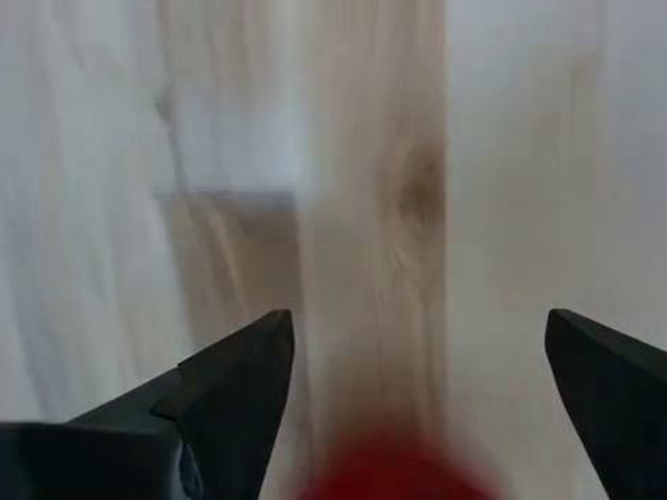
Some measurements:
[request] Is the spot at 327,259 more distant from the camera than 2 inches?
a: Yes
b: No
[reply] a
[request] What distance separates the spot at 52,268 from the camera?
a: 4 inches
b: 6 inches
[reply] b
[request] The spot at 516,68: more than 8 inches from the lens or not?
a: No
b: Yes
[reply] a
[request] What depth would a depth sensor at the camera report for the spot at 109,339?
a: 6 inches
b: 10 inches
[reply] a
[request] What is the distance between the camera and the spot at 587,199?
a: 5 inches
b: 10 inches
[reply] a
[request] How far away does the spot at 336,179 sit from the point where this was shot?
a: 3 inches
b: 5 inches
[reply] b
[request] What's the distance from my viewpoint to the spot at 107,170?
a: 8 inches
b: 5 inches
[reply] b
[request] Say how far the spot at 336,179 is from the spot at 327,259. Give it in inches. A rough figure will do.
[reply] 1 inch.
